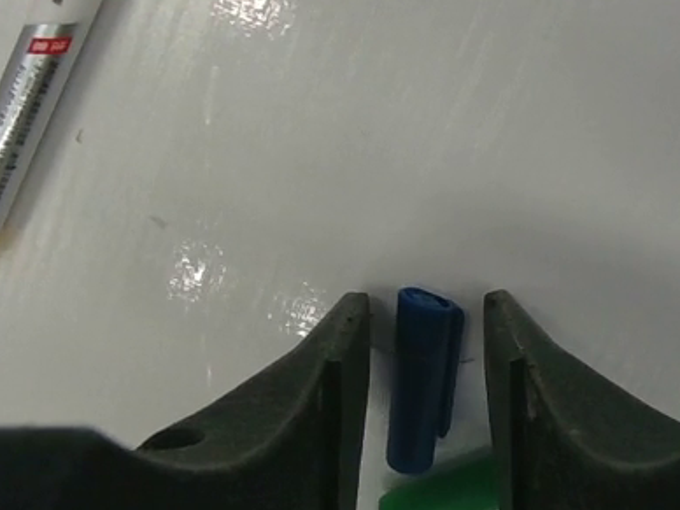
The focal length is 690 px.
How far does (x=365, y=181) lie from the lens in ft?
0.473

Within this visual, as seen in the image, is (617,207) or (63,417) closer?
(617,207)

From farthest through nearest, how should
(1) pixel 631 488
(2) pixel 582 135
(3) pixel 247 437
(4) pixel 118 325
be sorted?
(4) pixel 118 325, (2) pixel 582 135, (3) pixel 247 437, (1) pixel 631 488

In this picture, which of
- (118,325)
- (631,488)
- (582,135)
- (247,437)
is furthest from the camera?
(118,325)

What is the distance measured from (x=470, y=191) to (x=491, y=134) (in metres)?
0.013

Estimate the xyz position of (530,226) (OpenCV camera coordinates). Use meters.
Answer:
(0.040, -0.006, 0.142)

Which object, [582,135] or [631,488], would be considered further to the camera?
[582,135]

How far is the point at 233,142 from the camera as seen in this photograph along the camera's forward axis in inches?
5.75

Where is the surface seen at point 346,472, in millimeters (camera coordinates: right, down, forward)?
(1, 31, 102)

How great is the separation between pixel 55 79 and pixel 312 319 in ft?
0.234

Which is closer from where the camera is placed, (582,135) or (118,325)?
(582,135)

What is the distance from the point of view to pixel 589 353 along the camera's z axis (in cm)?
14.8

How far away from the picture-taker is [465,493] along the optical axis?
15.5 cm

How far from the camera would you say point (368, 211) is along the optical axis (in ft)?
0.479

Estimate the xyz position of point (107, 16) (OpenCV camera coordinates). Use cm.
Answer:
(-4.6, -4.8, 14.3)

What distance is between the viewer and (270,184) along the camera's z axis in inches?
5.81

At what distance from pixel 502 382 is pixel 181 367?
0.083 meters

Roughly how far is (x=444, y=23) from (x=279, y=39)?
0.108 ft

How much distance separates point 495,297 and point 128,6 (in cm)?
9.3

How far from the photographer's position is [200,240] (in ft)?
0.504

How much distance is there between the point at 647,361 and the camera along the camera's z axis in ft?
0.480

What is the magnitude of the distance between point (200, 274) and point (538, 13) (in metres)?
0.090

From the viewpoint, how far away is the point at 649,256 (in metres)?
0.140
